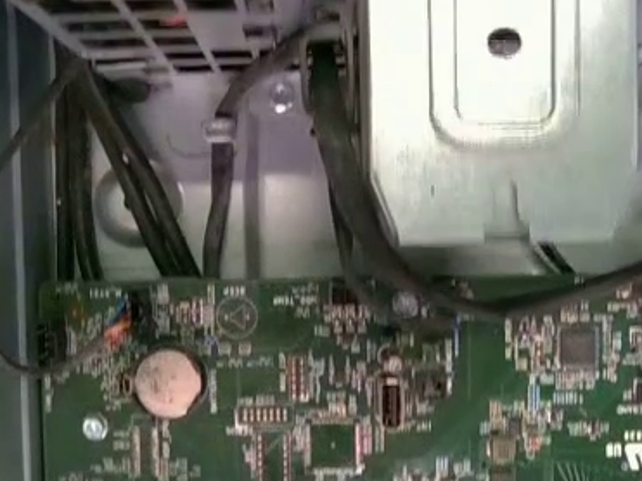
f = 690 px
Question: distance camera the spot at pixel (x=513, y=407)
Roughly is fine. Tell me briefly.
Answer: Approximately 8 in.

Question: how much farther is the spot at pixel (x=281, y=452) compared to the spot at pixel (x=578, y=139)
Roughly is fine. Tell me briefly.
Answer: Around 3 in, I think.

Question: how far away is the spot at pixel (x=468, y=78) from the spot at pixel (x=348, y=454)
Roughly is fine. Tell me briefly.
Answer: It comes to 5 in.

